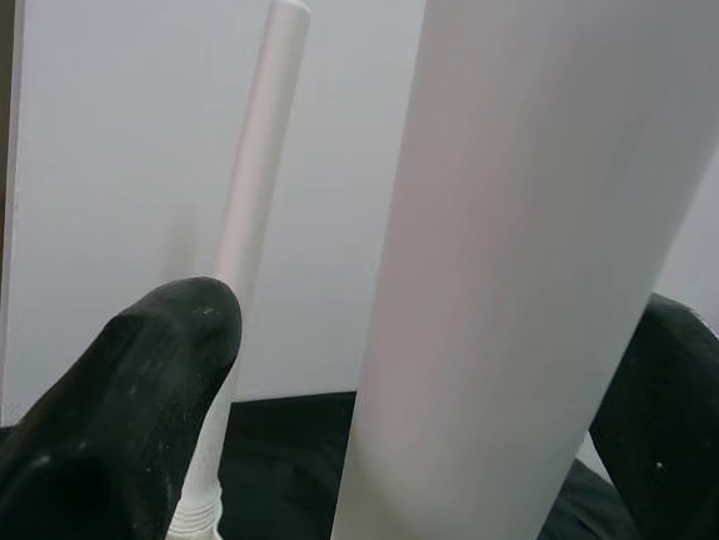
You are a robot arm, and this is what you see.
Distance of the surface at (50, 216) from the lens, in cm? 39.5cm
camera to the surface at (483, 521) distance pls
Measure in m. 0.073m
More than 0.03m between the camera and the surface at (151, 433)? yes
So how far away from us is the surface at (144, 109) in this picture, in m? 0.412m
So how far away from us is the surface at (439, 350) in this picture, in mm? 67mm
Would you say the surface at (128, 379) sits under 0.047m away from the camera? no
